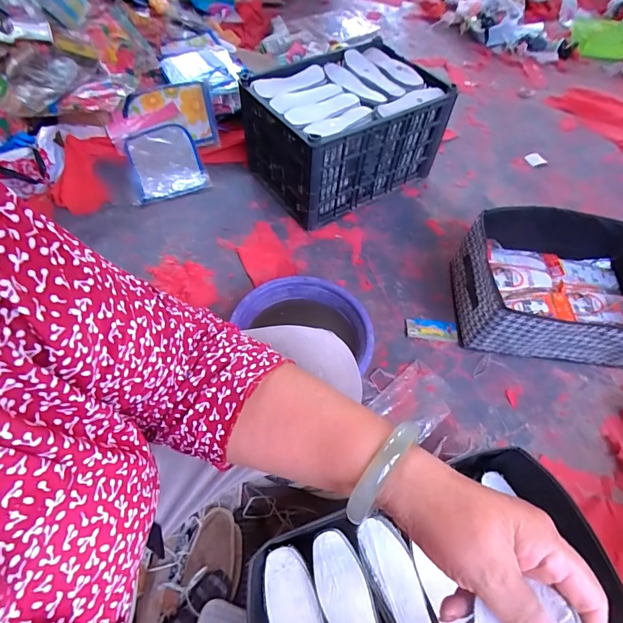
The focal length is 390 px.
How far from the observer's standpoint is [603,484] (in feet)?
2.590

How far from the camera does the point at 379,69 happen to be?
3.696 ft

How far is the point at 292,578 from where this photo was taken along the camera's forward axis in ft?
1.837

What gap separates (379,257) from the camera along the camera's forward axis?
1.084m

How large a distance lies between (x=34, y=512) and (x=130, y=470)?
0.064 meters

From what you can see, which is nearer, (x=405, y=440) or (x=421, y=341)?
(x=405, y=440)

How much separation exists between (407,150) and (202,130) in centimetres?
67.5

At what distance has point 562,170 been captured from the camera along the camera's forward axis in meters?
1.378

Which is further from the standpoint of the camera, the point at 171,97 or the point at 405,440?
the point at 171,97

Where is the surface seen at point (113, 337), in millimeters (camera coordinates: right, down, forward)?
(-118, 15, 234)

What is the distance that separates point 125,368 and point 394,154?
1.046m

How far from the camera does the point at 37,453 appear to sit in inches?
7.58

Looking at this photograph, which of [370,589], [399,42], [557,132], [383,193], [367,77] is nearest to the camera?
[370,589]

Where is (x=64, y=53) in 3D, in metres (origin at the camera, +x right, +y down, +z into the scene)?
(-0.862, -0.902, 1.378)

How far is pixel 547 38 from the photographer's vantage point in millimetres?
1821

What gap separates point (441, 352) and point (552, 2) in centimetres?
219.6

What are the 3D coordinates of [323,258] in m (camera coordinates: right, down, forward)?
(0.032, -0.145, 1.071)

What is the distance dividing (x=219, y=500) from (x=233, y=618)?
0.577 ft

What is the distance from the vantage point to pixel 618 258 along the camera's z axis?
3.293ft

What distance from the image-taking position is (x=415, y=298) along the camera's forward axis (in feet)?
3.288

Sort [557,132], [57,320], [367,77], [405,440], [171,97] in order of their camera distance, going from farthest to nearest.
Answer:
[557,132] > [171,97] > [367,77] > [405,440] > [57,320]

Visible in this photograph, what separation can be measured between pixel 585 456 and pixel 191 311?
0.880 m

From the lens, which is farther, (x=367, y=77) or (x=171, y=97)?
(x=171, y=97)
